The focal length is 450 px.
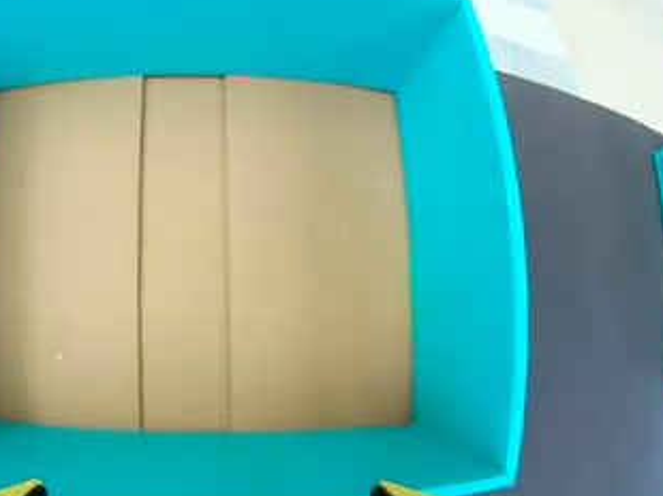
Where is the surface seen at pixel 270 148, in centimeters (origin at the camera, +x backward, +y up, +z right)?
(-34.8, 7.8, -4.5)

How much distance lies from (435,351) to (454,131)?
15.5cm

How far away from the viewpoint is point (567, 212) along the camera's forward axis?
433 millimetres

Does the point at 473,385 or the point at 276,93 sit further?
the point at 276,93

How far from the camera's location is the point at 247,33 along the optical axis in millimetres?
294

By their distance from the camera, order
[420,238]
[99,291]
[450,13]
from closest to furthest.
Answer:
[450,13]
[99,291]
[420,238]

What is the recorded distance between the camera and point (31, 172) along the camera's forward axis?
0.294 metres

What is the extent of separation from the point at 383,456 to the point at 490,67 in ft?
0.816

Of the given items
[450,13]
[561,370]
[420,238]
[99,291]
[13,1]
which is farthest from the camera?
[561,370]

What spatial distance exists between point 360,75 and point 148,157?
0.184 m

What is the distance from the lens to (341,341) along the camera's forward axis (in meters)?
0.341

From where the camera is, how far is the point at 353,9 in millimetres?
274

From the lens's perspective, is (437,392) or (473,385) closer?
(473,385)

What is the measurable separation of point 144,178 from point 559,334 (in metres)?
0.403

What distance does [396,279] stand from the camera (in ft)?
1.186

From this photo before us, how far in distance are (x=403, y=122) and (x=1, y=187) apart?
333 mm

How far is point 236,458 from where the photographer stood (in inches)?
9.79

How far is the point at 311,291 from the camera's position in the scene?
340 mm

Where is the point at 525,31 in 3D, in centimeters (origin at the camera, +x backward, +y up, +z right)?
(-52.6, 29.5, 27.8)

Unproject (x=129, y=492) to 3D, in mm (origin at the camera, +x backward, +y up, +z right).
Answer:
(-181, -119, -94)

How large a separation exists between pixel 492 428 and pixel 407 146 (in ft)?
0.746

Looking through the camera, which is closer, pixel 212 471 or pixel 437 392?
pixel 212 471

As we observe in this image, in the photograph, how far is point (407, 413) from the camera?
1.144ft
